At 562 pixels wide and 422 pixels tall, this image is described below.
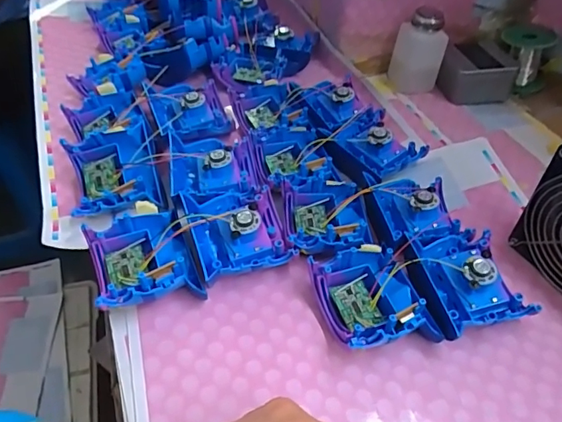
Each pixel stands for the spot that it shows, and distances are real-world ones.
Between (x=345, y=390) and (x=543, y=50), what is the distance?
0.567 metres

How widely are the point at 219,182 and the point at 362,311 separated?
0.591 feet

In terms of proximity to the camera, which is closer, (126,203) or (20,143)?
(126,203)

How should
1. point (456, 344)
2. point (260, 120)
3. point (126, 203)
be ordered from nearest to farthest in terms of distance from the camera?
point (456, 344), point (126, 203), point (260, 120)

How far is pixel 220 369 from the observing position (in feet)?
1.156

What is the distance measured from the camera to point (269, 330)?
1.241ft

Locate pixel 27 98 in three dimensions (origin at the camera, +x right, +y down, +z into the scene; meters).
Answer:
(-0.479, -0.212, 0.917)

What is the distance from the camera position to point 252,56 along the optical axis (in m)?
0.626

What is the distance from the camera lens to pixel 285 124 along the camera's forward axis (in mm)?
520

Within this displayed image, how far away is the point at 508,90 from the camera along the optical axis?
0.643m

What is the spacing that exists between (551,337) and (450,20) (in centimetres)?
47.0

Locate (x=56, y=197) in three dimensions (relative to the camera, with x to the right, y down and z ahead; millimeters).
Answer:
(-222, -14, 479)

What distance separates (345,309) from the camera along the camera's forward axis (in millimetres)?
374

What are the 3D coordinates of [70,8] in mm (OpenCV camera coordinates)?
(-321, -307, 737)

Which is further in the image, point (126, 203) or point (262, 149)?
point (262, 149)

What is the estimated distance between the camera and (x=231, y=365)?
1.166 feet

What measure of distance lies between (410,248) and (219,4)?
510 millimetres

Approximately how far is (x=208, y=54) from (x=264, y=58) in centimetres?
7.0

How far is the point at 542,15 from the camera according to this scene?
0.682 meters

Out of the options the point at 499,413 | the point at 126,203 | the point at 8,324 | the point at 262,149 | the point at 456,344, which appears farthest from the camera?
the point at 8,324

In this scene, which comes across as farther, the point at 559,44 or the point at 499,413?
the point at 559,44

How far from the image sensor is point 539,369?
365 mm

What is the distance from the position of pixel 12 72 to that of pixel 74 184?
0.504m
